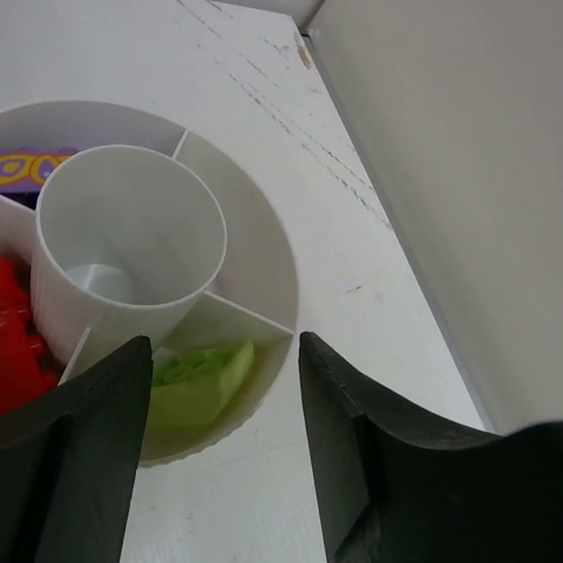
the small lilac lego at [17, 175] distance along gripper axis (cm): 6.4
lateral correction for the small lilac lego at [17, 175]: left
